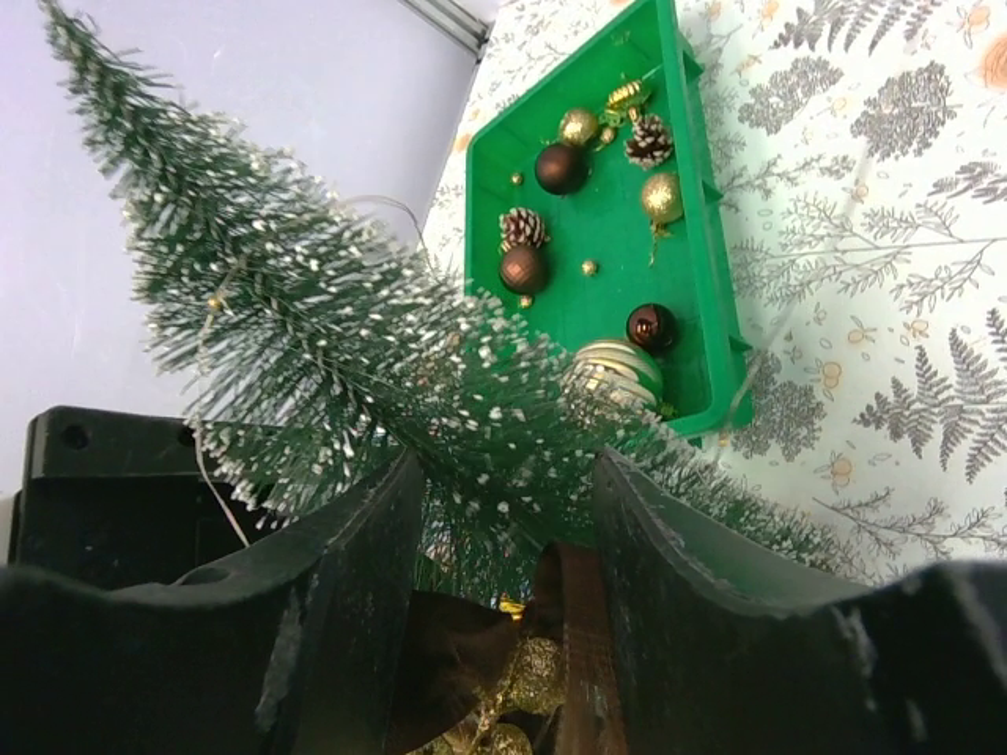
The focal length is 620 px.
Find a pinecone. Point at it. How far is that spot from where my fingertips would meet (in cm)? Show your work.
Where the fingertips would meet: pixel (502, 464), depth ≈ 14.9 cm
Pinecone: pixel (649, 148), depth ≈ 49.5 cm
Ahead = object depth - fingertip depth = 49.5 - 14.9 = 34.6 cm
Right of the fingertips ≈ 11.4 cm
Down from the fingertips ≈ -20.9 cm
Total distance = √(ahead² + right² + down²) = √(34.6² + 11.4² + (-20.9)²) = 42.0 cm
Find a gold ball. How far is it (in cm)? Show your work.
Location: (663, 192)
Edges: (662, 173), (662, 224)
Apparent size = 224 - 173 = 51 px
Actual size ≈ 3.7 cm
Depth = focal length · actual size / apparent size = 620 · 3.7 / 51 = 45.0 cm
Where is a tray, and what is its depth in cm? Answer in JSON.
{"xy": [595, 224], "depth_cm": 56.1}
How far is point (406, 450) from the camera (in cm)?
14.1
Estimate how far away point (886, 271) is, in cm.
36.8
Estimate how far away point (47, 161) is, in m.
0.625
